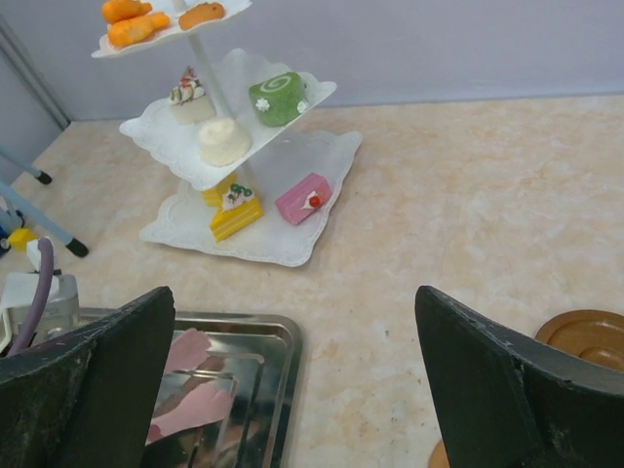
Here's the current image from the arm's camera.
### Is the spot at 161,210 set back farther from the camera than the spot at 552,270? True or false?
True

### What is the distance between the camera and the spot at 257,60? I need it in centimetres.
53.8 cm

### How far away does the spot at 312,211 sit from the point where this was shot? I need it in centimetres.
52.7 cm

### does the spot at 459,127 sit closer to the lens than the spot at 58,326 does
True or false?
False

